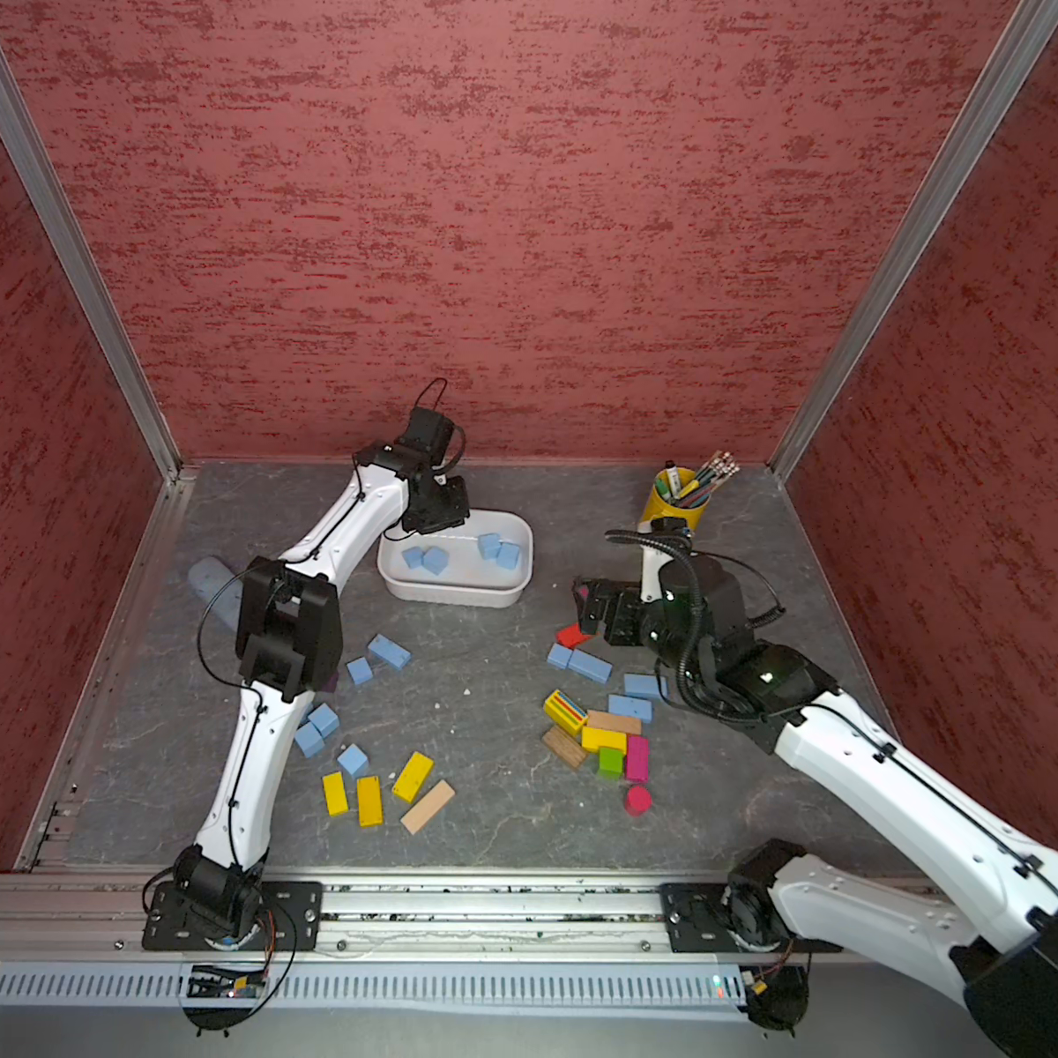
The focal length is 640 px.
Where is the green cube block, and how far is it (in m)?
(610, 765), 0.846 m
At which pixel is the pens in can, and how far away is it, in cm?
(693, 491), 101.6 cm
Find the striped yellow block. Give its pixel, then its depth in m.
(561, 709), 0.899 m
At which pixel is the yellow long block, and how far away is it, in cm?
(412, 779), 85.0 cm
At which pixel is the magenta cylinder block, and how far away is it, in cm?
(637, 800), 82.8 cm
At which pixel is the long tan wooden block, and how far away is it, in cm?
(418, 815), 82.1 cm
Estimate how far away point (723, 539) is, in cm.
113.2
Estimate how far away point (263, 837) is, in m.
0.68
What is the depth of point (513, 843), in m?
0.81
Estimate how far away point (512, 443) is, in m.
1.22
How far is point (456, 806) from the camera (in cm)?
83.9
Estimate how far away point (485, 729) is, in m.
0.91
